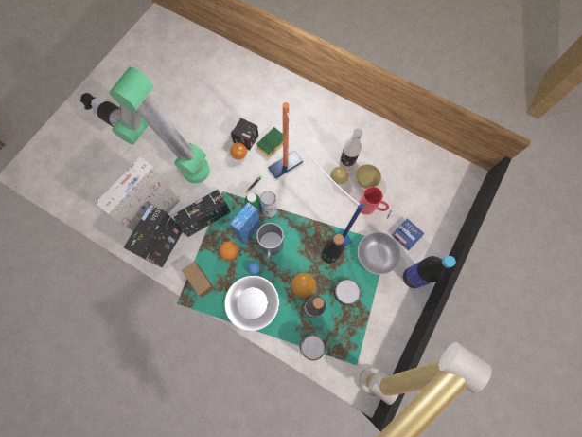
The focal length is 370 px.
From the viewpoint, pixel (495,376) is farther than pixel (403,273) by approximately fifty-five centimetres.
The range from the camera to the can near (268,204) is one hundred twenty-three centimetres.
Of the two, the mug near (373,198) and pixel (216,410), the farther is pixel (216,410).
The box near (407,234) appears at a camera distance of one hundred thirty-two centimetres.
